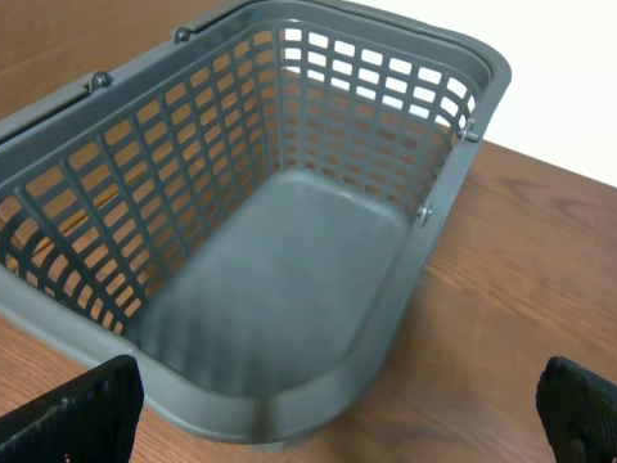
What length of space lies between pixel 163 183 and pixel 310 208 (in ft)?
0.74

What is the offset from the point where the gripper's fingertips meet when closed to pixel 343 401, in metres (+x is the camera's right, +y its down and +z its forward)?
(0.010, 0.042, 0.089)

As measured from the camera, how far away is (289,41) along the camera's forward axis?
0.51 m

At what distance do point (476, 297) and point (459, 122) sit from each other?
0.23 metres

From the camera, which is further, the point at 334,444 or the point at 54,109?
the point at 334,444

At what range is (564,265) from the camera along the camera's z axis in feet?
1.86

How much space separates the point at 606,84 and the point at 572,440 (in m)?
0.70

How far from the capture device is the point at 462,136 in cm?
32.3

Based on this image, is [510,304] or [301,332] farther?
[510,304]

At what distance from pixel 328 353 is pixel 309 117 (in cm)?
31.3

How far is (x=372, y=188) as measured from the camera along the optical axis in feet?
2.01

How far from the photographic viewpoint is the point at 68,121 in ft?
1.09

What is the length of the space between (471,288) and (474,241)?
0.281 feet

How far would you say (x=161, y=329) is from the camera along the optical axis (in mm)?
481

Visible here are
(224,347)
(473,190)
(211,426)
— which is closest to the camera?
(211,426)

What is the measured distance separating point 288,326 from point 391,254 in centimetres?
17.0

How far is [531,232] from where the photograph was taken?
0.61 m

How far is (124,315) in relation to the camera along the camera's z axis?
47.1 cm

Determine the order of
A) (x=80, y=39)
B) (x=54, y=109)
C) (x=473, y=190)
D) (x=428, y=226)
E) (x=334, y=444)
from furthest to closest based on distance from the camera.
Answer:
(x=473, y=190) > (x=80, y=39) > (x=334, y=444) > (x=54, y=109) > (x=428, y=226)

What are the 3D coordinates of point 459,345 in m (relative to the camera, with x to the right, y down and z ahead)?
(0.182, 0.137, 0.490)

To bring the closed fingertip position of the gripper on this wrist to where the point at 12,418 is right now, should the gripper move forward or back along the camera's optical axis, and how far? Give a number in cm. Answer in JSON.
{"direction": "back", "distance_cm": 2.6}

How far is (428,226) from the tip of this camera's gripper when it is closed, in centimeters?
18.0

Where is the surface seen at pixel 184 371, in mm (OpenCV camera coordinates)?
(-131, 148, 451)

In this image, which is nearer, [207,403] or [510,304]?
[207,403]

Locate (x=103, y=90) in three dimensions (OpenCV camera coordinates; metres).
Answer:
(-0.167, -0.115, 0.351)

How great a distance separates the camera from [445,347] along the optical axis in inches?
19.24

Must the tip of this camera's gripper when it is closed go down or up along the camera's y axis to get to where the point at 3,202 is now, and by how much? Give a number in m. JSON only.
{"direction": "up", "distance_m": 0.055}
